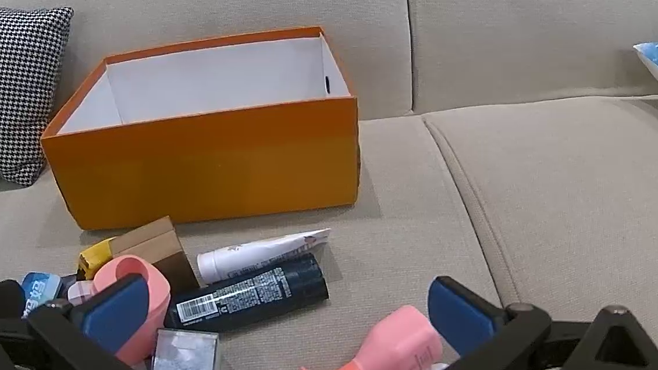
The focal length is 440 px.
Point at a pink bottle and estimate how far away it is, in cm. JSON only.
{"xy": [394, 351], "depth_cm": 26.7}
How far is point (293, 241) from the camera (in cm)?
31.4
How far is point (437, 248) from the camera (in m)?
0.353
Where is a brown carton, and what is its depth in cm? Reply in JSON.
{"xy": [155, 249], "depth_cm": 30.1}
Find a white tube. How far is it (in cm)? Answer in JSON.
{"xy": [263, 249], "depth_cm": 31.3}
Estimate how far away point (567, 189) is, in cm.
38.1
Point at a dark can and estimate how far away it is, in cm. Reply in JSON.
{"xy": [251, 298], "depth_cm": 30.1}
